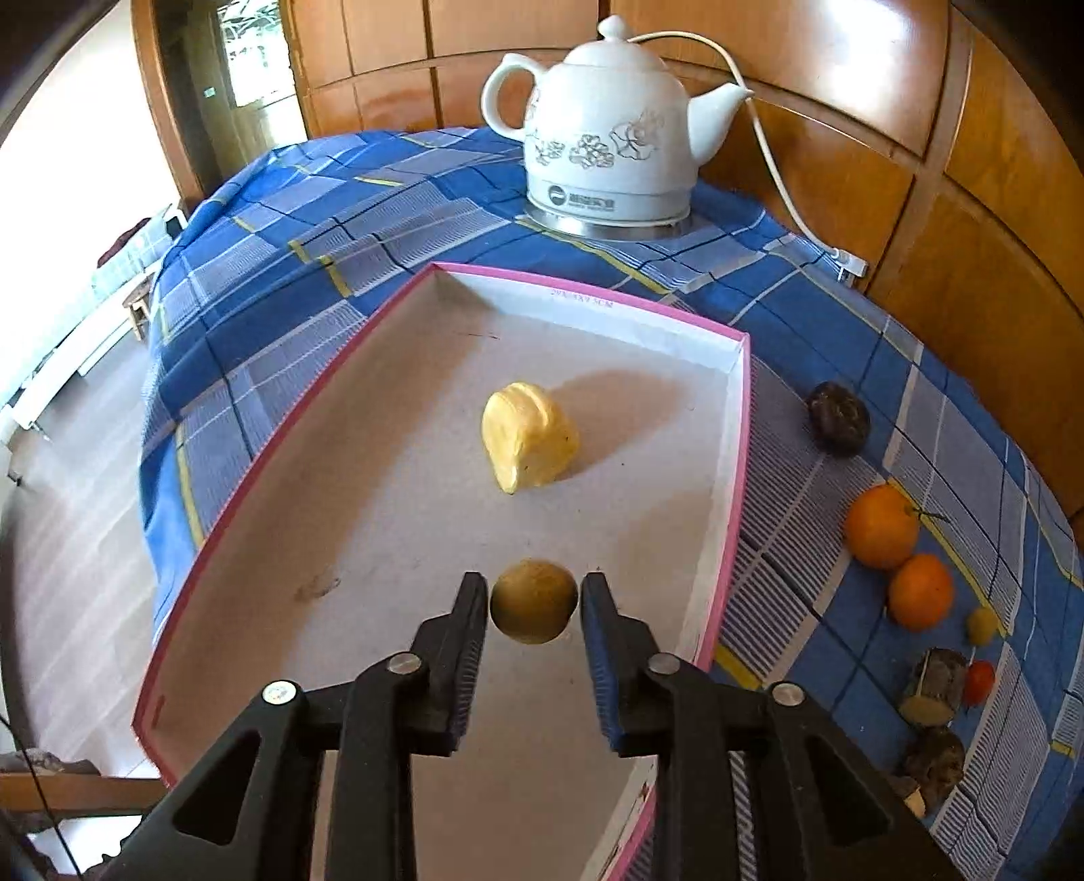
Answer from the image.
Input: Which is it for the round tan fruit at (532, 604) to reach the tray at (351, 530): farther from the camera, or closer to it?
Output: Farther.
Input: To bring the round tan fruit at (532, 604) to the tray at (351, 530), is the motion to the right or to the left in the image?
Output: Left.
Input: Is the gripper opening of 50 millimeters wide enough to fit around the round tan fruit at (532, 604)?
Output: Yes.
